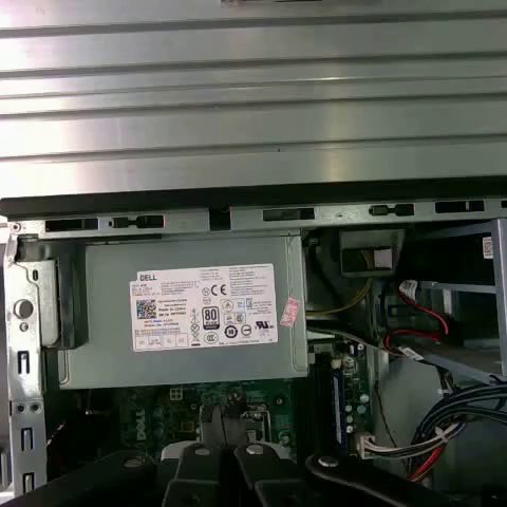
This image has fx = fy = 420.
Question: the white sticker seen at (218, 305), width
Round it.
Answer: 0.04 metres.

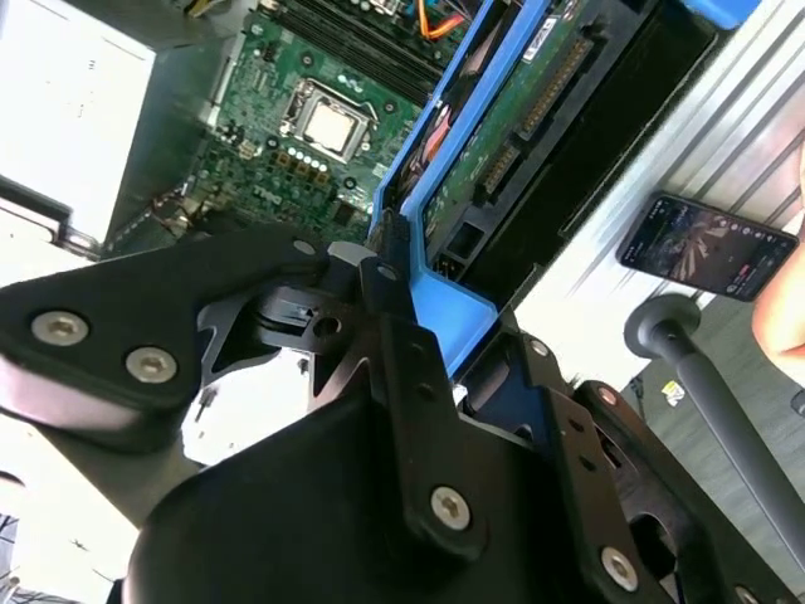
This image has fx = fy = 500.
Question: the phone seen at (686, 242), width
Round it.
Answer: 0.08 metres.

